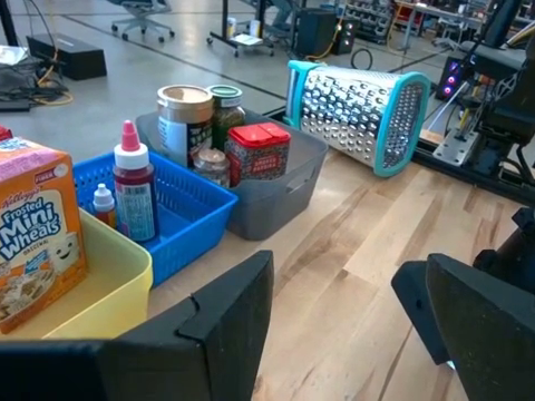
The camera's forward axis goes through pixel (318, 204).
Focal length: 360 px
What are the components, in cm, of the vector that starts at the fingertips and ends at the red-capped bottle? Use camera axes x forward, y left, z up.
=> 20.8, 17.4, 4.8
